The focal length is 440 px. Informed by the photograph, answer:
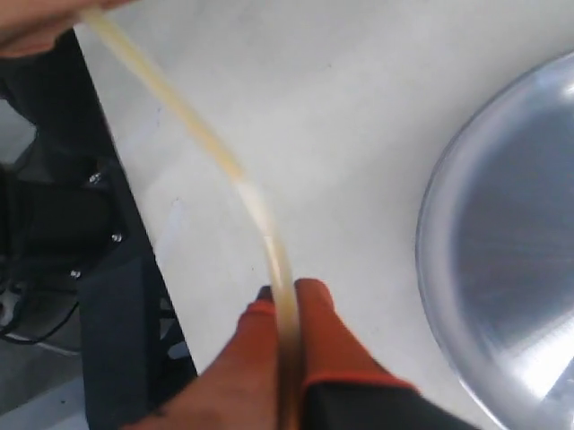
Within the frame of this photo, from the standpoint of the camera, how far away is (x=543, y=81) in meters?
0.281

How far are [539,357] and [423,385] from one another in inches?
2.97

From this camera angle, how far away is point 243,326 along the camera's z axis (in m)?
0.093

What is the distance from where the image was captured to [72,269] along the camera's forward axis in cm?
46.3

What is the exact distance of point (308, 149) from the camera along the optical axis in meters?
0.374

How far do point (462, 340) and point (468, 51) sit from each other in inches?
7.87

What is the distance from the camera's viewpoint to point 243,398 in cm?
6.7

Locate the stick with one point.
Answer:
(229,162)

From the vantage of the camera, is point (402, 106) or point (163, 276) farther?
point (163, 276)

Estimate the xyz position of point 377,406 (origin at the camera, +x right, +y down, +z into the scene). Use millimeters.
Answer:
(13, 30, 64)

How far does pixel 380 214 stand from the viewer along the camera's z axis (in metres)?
0.336

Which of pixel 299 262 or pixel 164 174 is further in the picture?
pixel 164 174

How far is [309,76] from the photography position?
0.383m

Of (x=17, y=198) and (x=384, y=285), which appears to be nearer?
(x=384, y=285)

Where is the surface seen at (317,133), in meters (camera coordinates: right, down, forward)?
(0.027, -0.054, 0.372)

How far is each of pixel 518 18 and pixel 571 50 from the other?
4.5cm

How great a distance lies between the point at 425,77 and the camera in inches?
13.06
